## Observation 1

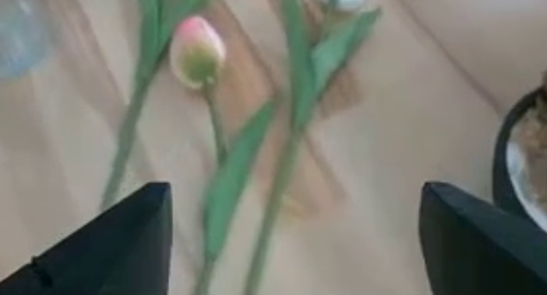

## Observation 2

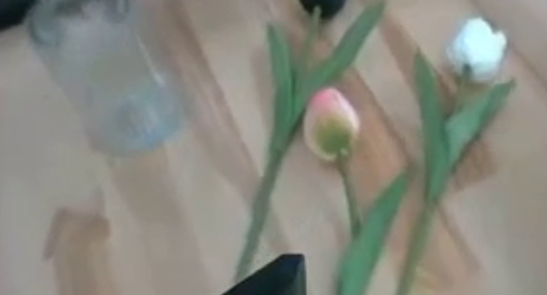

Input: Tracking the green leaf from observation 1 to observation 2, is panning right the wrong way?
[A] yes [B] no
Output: B
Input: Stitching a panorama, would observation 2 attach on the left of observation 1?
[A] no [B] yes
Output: B
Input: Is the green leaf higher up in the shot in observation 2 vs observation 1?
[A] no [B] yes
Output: A
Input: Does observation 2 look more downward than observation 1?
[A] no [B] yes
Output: A
